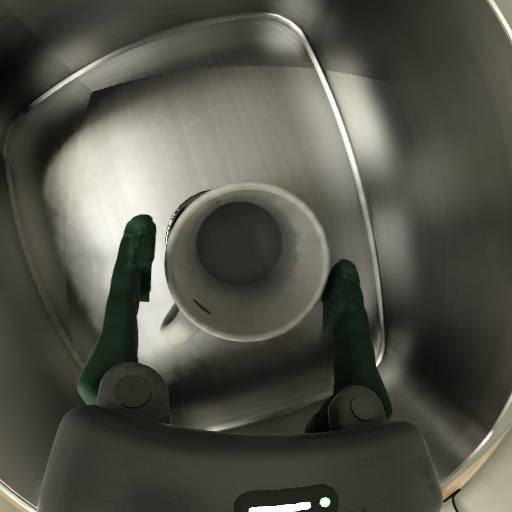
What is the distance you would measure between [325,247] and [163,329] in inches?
3.96

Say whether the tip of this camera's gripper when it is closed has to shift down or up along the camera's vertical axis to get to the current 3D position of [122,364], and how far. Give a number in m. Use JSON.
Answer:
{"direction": "down", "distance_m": 0.027}

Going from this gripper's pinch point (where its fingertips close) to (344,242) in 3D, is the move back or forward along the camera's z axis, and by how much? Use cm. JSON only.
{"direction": "forward", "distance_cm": 8.2}

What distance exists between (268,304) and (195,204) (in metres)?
0.079

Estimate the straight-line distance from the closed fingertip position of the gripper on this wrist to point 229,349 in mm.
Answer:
129

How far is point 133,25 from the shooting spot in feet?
0.407

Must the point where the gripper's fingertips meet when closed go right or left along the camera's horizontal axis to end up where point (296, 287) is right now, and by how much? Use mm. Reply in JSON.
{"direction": "right", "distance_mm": 30}

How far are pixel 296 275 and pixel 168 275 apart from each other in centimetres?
7.9

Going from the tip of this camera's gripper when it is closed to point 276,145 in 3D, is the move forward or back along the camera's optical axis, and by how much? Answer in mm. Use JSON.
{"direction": "forward", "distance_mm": 56}

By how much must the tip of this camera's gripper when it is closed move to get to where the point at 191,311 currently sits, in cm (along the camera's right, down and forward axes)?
(-2.5, 2.6, -2.2)

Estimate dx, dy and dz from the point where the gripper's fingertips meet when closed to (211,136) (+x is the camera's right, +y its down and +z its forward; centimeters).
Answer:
(-3.1, -10.1, 4.7)

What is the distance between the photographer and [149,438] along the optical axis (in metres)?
0.031

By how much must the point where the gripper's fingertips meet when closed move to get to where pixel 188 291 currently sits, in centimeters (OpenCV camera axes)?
(-3.0, 1.8, -1.0)

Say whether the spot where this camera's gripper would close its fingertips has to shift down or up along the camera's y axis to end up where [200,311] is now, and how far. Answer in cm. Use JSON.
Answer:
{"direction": "down", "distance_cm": 2.8}

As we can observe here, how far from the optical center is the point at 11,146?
147 millimetres

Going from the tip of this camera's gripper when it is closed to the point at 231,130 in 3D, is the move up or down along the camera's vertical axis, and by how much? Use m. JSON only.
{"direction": "up", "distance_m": 0.106}

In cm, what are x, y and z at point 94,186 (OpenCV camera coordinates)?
(-14.3, -6.2, 17.6)

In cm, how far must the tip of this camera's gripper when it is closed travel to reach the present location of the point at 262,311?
3.5

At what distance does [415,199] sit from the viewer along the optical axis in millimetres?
149

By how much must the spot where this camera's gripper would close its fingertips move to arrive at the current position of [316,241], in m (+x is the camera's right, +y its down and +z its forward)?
(0.037, -0.009, -0.016)
